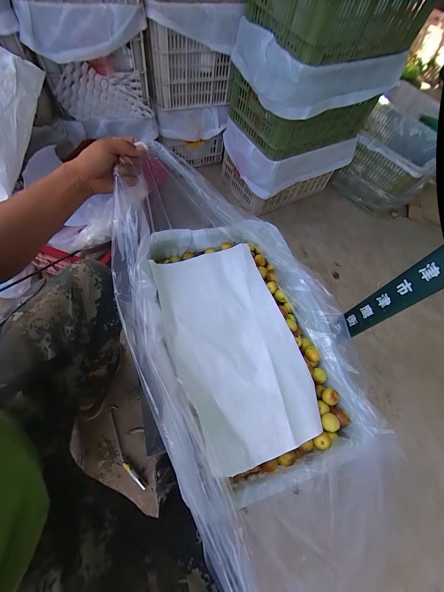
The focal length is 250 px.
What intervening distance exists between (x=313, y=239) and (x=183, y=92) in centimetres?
88.7

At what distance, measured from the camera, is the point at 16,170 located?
743 mm

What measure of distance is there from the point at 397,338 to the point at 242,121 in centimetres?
114.8

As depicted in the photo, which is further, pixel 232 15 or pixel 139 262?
pixel 232 15

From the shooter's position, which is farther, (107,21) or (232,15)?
(232,15)

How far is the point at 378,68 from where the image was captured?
871mm

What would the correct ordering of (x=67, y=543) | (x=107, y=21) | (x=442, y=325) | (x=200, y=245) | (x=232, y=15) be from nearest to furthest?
(x=67, y=543) → (x=200, y=245) → (x=107, y=21) → (x=232, y=15) → (x=442, y=325)

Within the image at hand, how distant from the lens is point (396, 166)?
1.146 meters

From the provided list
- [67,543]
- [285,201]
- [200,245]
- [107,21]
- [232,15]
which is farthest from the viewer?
[285,201]

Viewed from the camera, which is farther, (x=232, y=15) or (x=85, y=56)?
(x=232, y=15)

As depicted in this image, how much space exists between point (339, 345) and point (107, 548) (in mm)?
514

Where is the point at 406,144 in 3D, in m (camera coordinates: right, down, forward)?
(0.983, -0.807, 1.344)

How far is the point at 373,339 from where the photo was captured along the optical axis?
1.050 m

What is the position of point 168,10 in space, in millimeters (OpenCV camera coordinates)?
(-183, -980, 867)

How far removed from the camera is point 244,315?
0.580 metres

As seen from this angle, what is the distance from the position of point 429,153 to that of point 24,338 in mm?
1772

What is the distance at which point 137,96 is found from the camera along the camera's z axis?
1034 mm

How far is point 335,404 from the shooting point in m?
0.533

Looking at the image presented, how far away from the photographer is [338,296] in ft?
3.965

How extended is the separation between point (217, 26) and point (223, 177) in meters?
0.598

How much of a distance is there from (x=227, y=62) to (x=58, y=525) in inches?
58.27

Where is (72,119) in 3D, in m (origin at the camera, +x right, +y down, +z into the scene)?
(-0.606, -0.716, 1.021)

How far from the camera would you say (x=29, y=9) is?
2.444ft
